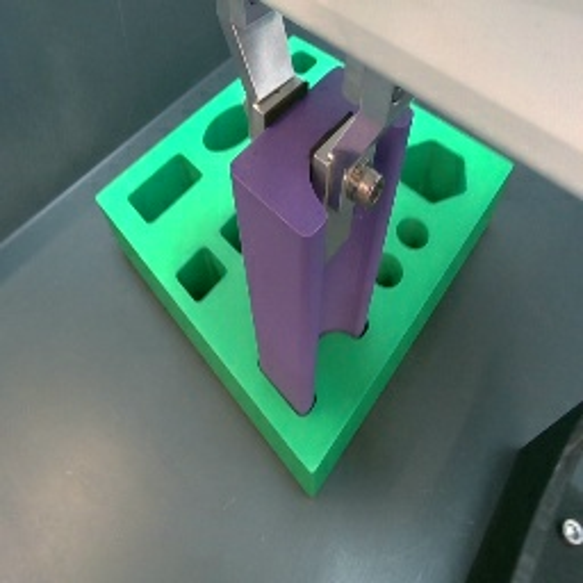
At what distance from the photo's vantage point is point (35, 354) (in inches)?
10.99

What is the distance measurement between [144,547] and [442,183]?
0.298 metres

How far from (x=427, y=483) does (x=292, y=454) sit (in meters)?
0.093

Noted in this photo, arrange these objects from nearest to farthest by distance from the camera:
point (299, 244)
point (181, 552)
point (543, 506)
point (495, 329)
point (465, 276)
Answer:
point (299, 244) < point (543, 506) < point (181, 552) < point (495, 329) < point (465, 276)

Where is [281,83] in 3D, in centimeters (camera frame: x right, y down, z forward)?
(-0.1, -5.7, 13.0)

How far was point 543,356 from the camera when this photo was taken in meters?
0.252

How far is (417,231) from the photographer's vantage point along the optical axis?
254 mm

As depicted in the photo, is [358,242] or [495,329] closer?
[358,242]

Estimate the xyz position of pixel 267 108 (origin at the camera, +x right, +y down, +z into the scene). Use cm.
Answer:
(-0.6, -4.9, 12.6)

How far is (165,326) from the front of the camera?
11.14 inches

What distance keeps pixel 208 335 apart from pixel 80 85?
25.7 cm

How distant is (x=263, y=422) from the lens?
21.2cm

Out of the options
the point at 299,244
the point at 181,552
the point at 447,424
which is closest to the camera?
the point at 299,244

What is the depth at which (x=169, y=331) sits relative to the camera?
0.920 feet

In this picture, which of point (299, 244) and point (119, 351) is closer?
point (299, 244)

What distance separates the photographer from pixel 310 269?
11.9 cm

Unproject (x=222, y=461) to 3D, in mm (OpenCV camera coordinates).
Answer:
(-42, 85, 235)

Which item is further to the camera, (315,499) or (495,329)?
(495,329)

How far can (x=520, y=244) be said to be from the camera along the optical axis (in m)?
0.294

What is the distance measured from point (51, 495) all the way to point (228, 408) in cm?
12.3

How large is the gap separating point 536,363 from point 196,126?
300 mm

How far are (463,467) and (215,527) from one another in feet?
0.522

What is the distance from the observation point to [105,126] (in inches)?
14.39
